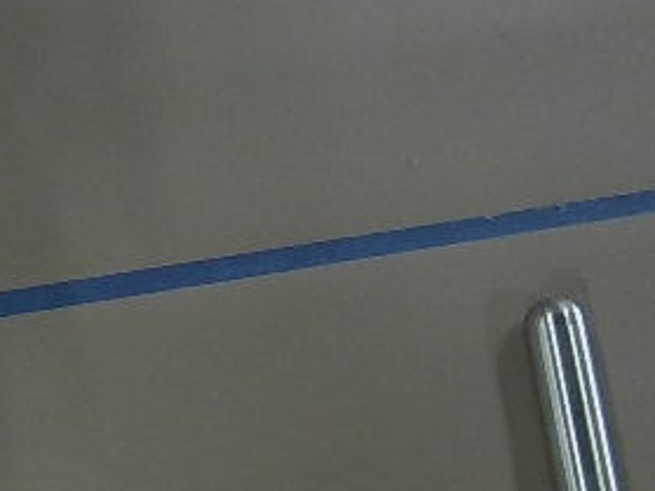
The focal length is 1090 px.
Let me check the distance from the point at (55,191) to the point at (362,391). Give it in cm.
approx 14.7 centimeters
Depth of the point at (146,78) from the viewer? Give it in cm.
Roughly 44.4 centimeters.
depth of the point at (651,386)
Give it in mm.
Maybe 477 millimeters.
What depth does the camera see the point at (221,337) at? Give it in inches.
The depth is 17.0 inches.
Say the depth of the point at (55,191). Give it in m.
About 0.425 meters.
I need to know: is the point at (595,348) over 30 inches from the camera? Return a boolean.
false
